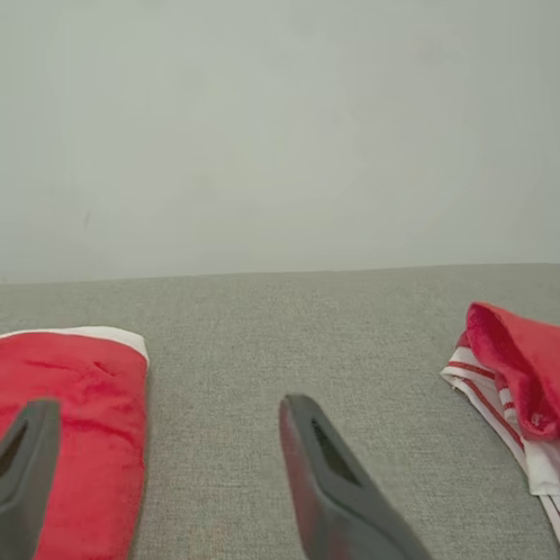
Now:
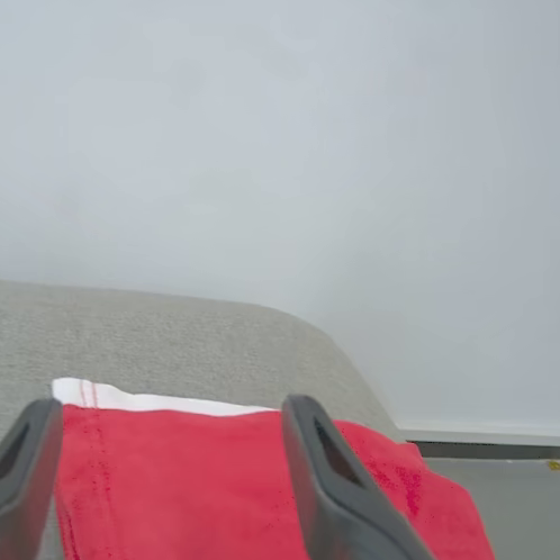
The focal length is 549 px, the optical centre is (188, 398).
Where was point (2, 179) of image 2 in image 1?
[294, 198]
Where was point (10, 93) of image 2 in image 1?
[302, 123]
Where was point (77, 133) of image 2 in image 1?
[358, 144]
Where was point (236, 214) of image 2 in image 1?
[515, 186]
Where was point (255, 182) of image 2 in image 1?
[533, 151]
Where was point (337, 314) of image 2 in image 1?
out of view
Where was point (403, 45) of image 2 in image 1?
out of view
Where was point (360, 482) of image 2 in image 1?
on the gripper
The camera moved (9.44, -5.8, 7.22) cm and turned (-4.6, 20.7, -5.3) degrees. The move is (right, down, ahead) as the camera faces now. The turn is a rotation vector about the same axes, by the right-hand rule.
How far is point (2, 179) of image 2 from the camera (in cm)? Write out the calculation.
In image 1: (294, 198)
Lens distortion: small
With the camera's turn undone = (294, 198) rotated by (4.6, -20.7, 5.3) degrees = (115, 150)
Disparity in x = 115 - 2 = 113 px
Pixels from centre = 115 - 188 = -73 px
Depth = (focal length * move right - pixels from centre * move ahead) / disparity = (549 * 9.44 - (-73) * 7.22) / 113 = (5182.56 - (-527.06)) / 113 = 5709.62 / 113 = 50.5 cm
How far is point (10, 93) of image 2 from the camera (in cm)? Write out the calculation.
In image 1: (302, 123)
Lens distortion: small
With the camera's turn undone = (302, 123) rotated by (4.6, -20.7, 5.3) degrees = (130, 74)
Disparity in x = 130 - 10 = 120 px
Pixels from centre = 130 - 188 = -58 px
Depth = (focal length * move right - pixels from centre * move ahead) / disparity = (549 * 9.44 - (-58) * 7.22) / 120 = (5182.56 - (-418.76)) / 120 = 5601.32 / 120 = 46.7 cm
